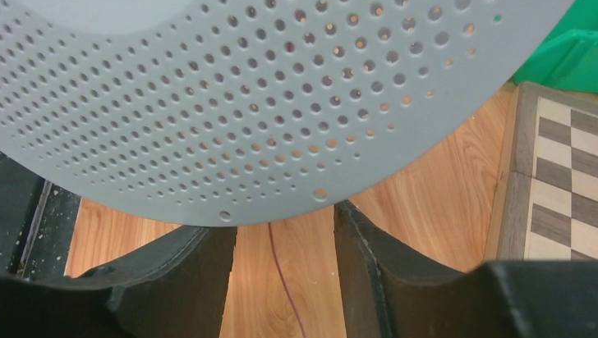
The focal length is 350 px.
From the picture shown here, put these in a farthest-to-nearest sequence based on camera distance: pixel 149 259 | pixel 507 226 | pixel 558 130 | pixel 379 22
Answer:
pixel 558 130 > pixel 507 226 > pixel 149 259 > pixel 379 22

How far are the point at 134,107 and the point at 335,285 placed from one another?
22.4 cm

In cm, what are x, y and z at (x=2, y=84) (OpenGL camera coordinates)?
(-8.2, 2.3, -9.6)

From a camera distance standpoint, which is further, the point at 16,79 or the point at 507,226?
the point at 507,226

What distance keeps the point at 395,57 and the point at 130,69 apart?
6.0 centimetres

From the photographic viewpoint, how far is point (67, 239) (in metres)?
0.295

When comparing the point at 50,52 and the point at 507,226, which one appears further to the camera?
the point at 507,226

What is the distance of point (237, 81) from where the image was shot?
0.076 m

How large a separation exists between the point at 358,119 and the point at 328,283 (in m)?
0.222

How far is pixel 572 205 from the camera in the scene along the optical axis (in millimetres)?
298

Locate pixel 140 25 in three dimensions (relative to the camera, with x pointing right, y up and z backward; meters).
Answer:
(-0.035, 0.031, -0.076)

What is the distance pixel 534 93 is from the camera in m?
0.381

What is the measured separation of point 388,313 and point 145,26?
75mm

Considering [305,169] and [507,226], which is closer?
[305,169]

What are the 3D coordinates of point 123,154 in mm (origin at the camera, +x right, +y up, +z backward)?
(-49, 4, -97)

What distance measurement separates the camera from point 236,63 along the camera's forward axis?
0.243 feet

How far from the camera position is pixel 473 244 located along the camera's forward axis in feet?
0.983

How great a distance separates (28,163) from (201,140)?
0.067 metres

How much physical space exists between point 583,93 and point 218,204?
503 mm

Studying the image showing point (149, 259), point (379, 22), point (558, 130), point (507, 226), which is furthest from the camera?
point (558, 130)

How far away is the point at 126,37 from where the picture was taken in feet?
0.255

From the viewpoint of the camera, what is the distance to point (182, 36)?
74 mm

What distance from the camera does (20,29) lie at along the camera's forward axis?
3.35 inches
